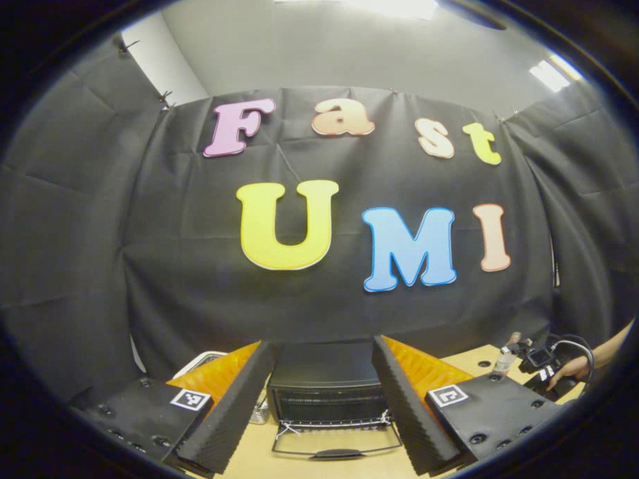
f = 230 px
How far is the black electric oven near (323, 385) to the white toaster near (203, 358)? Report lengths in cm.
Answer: 37.6 cm.
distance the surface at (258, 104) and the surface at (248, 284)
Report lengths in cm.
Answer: 87.4 cm.
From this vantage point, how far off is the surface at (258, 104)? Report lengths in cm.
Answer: 80.9 cm.
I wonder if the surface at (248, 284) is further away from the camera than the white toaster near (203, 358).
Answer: Yes.
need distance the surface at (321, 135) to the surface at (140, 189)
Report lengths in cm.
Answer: 79.8 cm.
